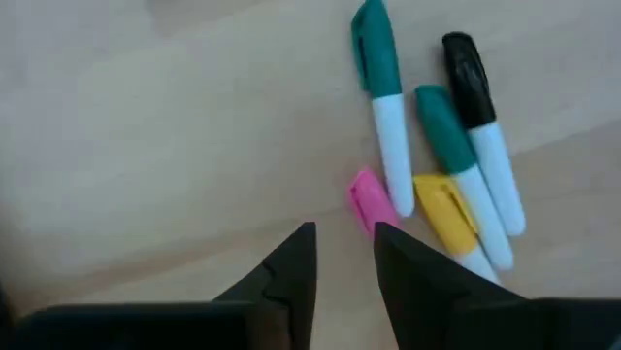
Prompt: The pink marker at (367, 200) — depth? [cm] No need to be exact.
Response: Its depth is about 14 centimeters.

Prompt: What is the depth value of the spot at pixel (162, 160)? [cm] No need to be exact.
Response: Close to 15 centimeters.

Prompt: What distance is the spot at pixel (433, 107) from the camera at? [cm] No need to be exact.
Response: Depth: 13 centimeters.

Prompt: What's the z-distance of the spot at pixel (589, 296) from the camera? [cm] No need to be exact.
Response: Roughly 16 centimeters.

